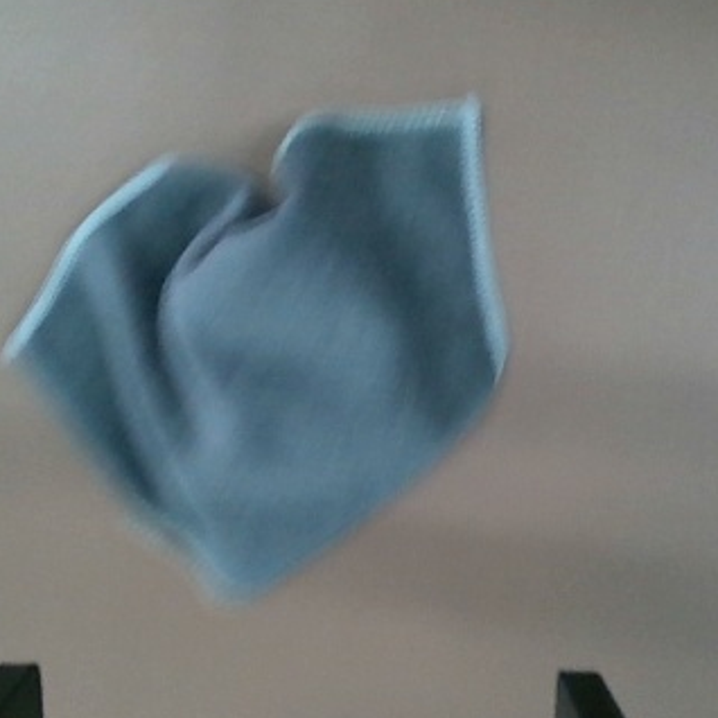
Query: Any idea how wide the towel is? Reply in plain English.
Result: Maybe 21.1 cm.
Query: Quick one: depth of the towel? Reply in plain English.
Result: Around 35.6 cm.
